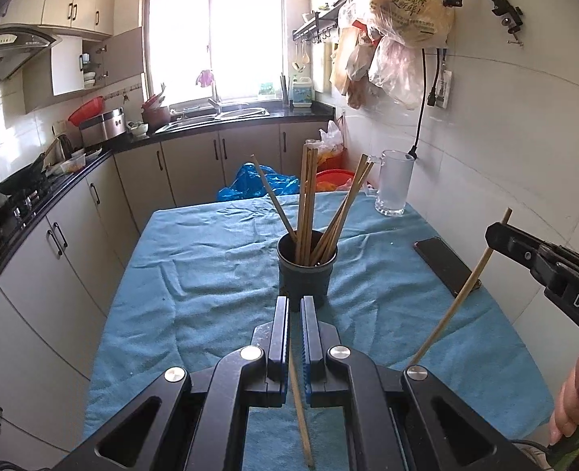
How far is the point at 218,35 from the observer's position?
1.431 metres

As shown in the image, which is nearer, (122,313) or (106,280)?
(122,313)

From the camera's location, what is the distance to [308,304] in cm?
11.3

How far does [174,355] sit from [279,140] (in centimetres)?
137.5

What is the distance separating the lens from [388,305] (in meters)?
0.368

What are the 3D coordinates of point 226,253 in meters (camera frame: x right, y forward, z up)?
(-0.125, 0.480, -0.035)

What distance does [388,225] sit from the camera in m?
0.554

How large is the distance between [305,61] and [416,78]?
1227 mm

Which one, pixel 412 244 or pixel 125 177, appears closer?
pixel 412 244

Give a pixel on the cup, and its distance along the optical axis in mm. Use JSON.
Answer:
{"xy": [306, 271], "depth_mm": 307}

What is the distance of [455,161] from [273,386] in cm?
72.6

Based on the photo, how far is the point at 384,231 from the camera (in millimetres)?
531

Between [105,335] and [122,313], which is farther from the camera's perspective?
[122,313]

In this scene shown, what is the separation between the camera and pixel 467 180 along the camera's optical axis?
1.738 ft

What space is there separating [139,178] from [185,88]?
0.876m

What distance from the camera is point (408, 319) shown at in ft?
1.125

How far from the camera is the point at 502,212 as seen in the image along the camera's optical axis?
0.425 meters

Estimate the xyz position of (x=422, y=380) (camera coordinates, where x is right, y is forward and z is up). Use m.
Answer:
(0.041, 0.059, -0.045)

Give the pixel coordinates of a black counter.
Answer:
[71,180]
